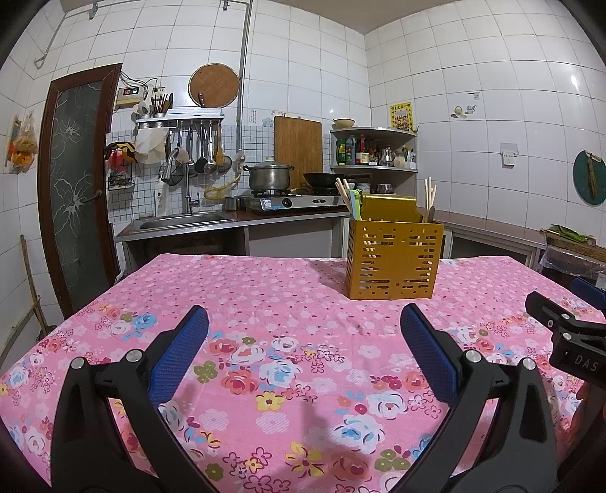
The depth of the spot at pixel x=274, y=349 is 0.8 ft.
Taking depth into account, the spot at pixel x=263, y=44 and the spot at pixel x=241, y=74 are 1.3 ft apart.
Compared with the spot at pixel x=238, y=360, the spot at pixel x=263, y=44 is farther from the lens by 3.8 ft.
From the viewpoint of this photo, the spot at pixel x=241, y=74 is 4.5 ft away.
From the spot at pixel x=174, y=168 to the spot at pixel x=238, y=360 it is 4.7 ft.
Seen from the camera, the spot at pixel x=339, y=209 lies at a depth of 4.6 ft.
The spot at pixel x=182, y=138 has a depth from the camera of 4.2 ft.
